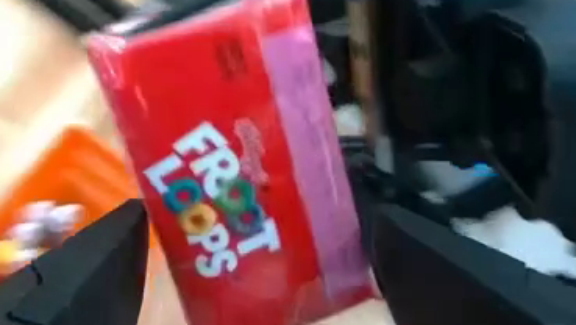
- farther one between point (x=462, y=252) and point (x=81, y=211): point (x=81, y=211)
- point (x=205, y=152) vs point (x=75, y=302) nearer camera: point (x=75, y=302)
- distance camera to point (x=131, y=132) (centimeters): 9
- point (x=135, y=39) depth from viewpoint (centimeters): 9
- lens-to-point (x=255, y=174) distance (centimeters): 10
